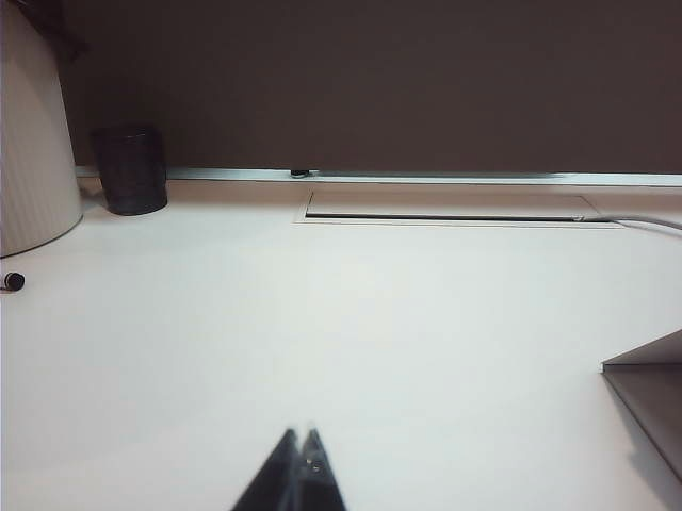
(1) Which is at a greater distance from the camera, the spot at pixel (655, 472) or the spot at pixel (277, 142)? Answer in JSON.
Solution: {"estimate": "spot at pixel (277, 142)"}
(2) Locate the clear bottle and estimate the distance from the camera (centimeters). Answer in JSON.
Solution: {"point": null, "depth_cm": null}
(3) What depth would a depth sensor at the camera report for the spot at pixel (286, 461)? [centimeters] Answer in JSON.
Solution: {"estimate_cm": 8.4}
